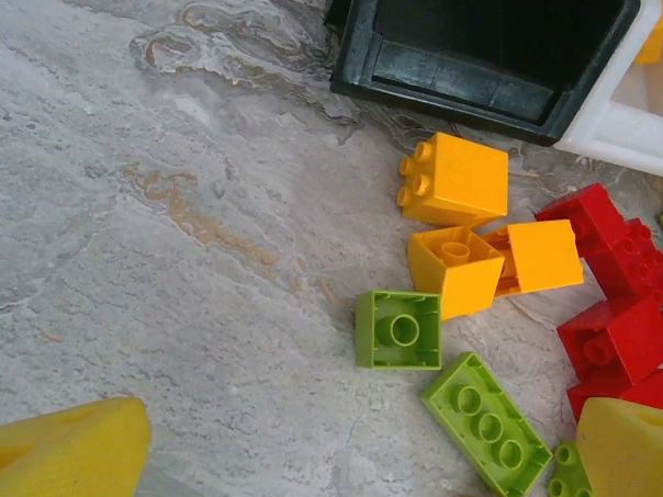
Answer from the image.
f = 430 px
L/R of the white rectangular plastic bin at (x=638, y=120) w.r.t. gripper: right
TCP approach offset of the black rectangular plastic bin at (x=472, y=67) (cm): 14
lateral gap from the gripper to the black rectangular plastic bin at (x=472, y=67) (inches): 2 to the right
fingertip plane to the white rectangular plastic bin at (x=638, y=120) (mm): 163
